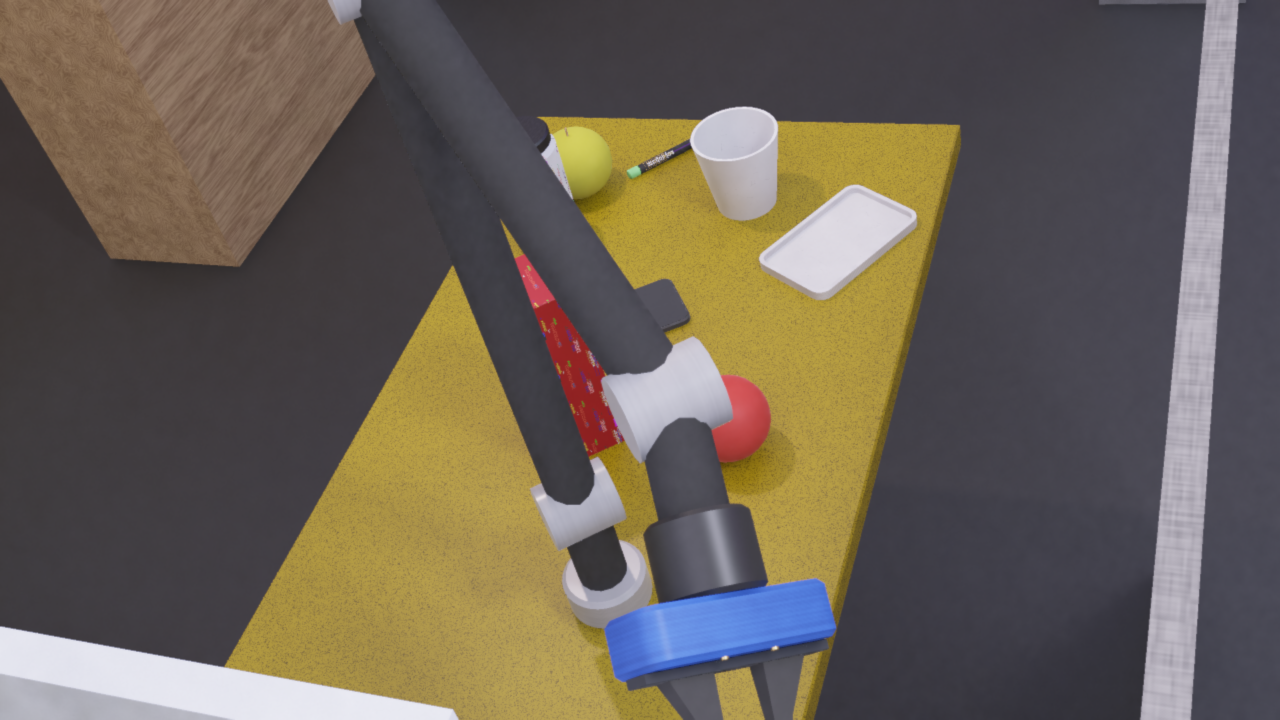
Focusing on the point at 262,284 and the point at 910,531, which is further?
the point at 262,284

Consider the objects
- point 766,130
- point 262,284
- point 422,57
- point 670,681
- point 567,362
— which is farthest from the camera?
point 262,284

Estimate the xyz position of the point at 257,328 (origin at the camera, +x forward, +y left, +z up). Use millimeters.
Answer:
(2781, 735, 61)

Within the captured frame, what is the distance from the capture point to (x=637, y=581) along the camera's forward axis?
117.3 centimetres

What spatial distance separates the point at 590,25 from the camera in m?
3.313

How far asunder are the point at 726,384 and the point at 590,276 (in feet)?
1.494

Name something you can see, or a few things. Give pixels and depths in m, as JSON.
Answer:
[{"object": "tray", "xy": [838, 242], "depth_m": 1.461}]

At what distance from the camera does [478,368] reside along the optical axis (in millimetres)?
1443

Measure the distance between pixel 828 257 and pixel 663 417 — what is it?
2.229ft

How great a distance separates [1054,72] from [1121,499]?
3.515 feet

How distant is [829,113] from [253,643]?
1931 millimetres

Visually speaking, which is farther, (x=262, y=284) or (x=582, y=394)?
(x=262, y=284)

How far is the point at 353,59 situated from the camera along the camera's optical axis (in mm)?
3257

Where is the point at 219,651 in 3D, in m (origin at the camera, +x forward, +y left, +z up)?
(2.237, 0.650, -0.451)

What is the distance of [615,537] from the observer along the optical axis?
1.153m

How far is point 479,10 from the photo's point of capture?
346.5 cm

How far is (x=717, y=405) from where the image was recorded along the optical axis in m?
0.814

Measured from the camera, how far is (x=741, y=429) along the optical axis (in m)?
1.241
